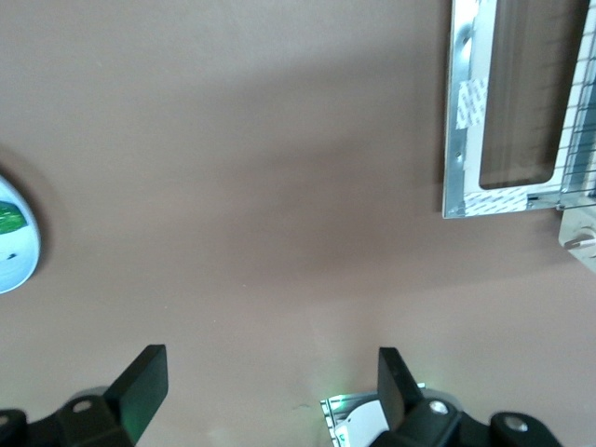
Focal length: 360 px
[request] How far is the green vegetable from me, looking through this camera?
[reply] 17.9 inches
